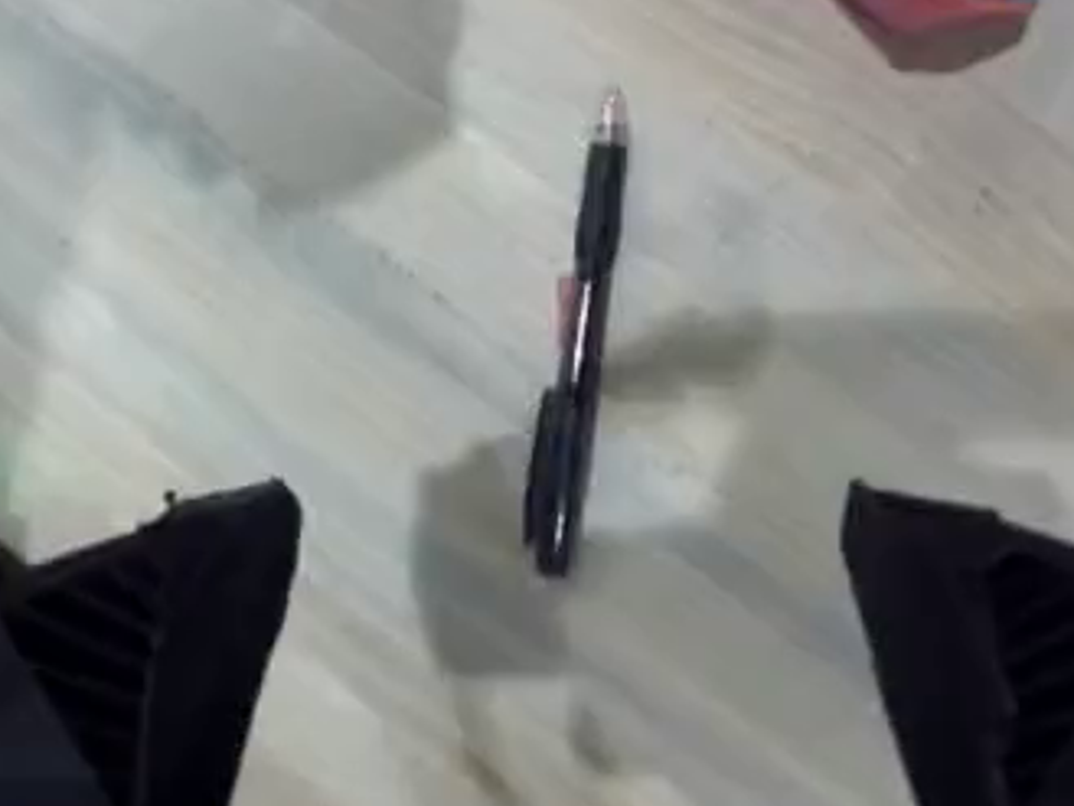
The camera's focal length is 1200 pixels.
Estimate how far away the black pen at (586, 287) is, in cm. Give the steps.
Real span ≈ 14.6 cm
Opposite edges: (543, 575), (617, 88)
Span in pixels = √((617 − 543)² + (575 − 88)²) = 493 px
Depth = focal length × real span / span in pixels = 1200 × 14.6 / 493 = 35.5 cm
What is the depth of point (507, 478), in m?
0.37
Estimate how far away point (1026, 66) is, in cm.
33.5
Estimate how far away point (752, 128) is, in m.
0.35
